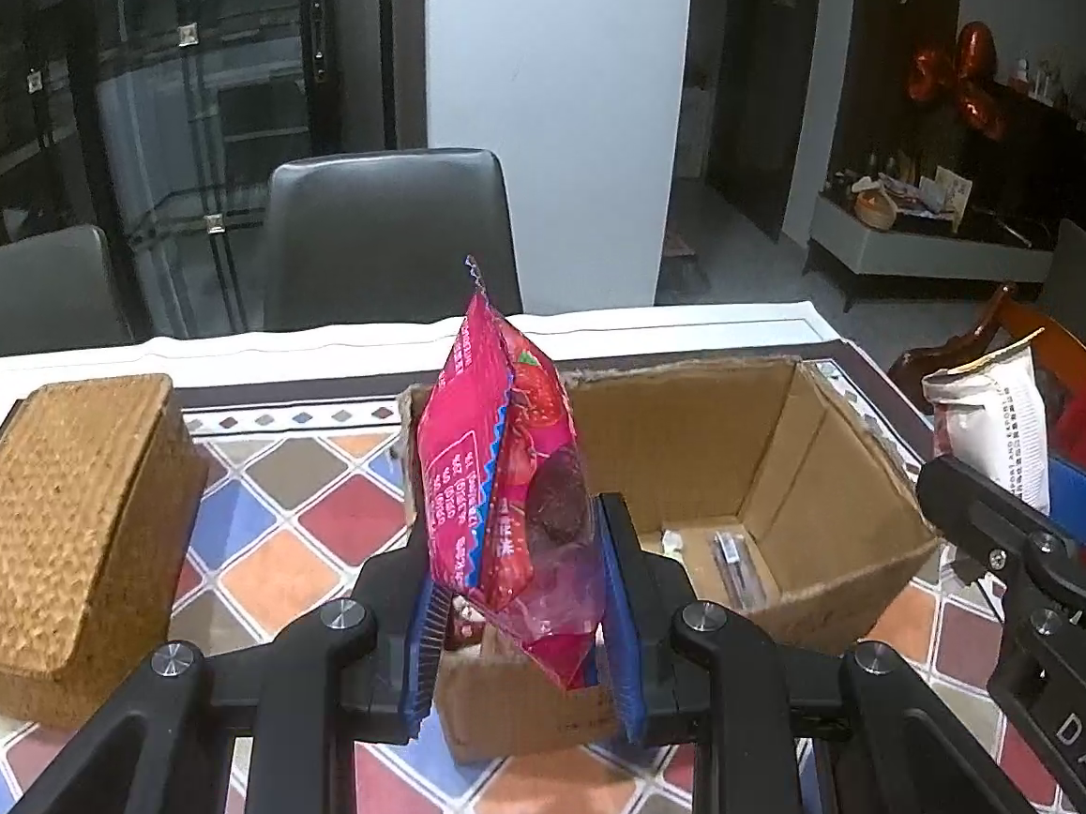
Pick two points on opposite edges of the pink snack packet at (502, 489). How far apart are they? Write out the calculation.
Actual size ~ 2.6 cm
Edges: (425, 505), (583, 473)
Size in the image = sqrt((583 - 425)**2 + (505 - 473)**2) = 161 px
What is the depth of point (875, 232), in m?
1.913
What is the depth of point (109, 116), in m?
1.119
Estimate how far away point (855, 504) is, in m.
0.270
